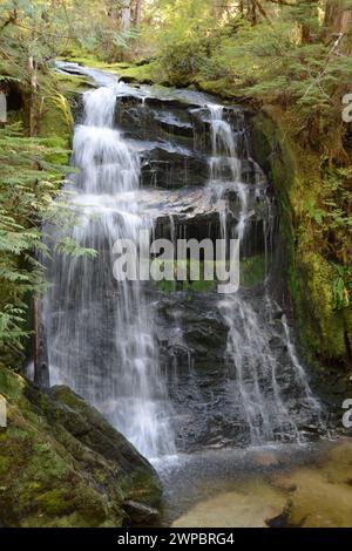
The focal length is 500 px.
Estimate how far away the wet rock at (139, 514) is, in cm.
481.6
